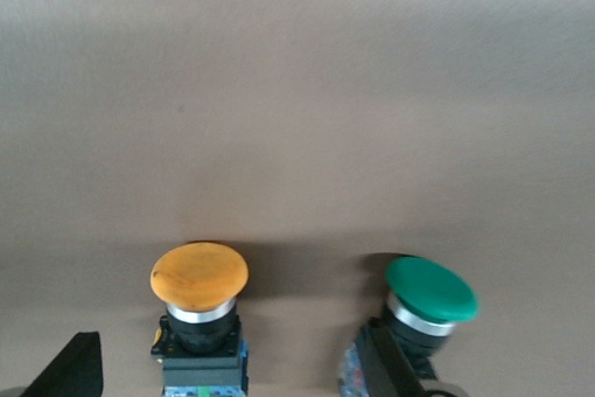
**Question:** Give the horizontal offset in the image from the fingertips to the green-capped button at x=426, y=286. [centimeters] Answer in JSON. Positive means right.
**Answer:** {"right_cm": 7.7}

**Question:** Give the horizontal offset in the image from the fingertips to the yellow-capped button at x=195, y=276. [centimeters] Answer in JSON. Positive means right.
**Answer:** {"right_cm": -1.8}

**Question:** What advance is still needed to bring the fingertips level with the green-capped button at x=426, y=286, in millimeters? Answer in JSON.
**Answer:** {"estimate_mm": 23}

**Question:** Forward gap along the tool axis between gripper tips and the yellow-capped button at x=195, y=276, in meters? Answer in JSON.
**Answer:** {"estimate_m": 0.019}

